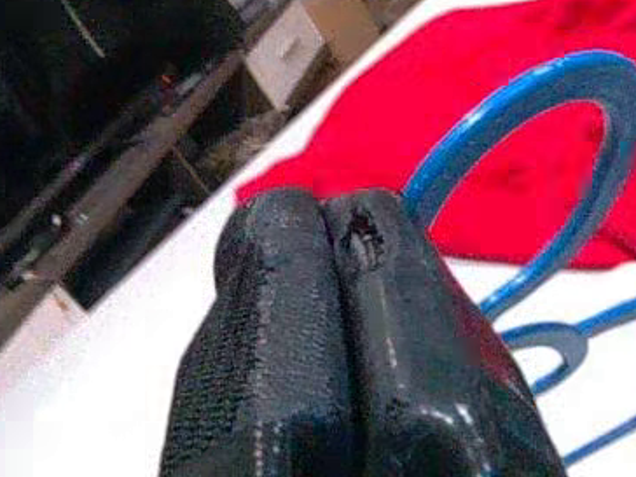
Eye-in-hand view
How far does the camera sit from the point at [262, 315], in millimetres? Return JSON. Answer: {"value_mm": 66}
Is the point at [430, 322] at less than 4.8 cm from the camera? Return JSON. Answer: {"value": false}
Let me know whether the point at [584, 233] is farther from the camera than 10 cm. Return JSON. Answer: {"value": true}
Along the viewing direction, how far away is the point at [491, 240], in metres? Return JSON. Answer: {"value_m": 0.425}
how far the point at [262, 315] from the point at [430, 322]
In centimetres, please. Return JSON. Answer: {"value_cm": 1.5}
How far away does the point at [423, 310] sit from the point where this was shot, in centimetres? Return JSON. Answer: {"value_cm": 6.8}
